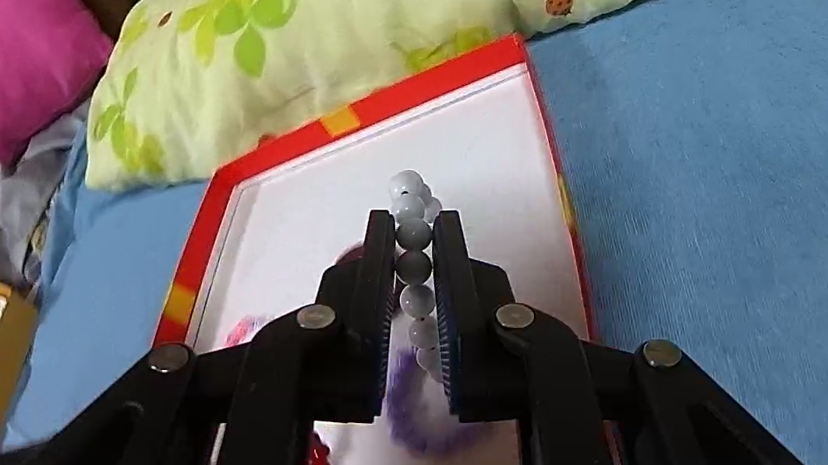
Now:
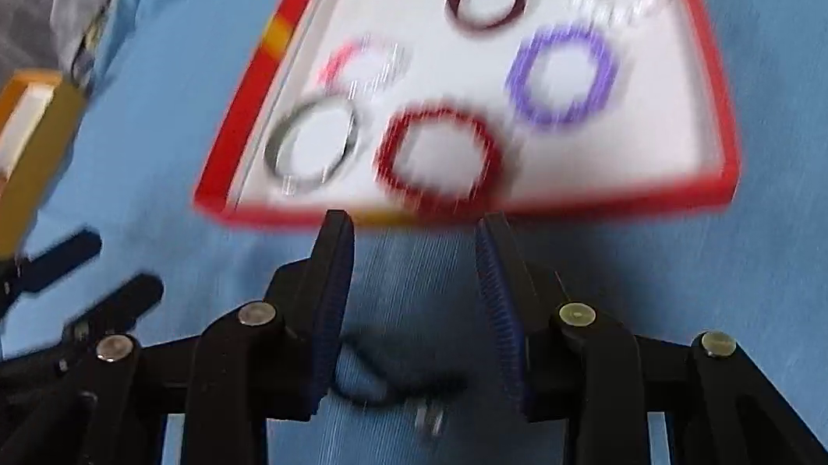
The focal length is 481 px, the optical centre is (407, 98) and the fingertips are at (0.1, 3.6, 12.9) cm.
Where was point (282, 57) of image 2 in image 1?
[190, 317]
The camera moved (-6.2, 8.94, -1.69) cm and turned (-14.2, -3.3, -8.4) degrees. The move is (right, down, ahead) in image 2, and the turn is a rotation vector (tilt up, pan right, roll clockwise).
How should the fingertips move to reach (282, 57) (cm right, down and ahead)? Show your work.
Same point in image 1: (190, 317)
Lens distortion: too large to triangulate
Depth by eye ≈ 33.9 cm
Right of the camera ≈ -9.0 cm
Down from the camera ≈ -3.0 cm
From the fingertips = (right, down, depth) − fingertips = (-9.0, -3.0, 33.9) − (0.1, 3.6, 12.9) = (-9.1, -6.6, 21.0) cm
Between the fingers? no
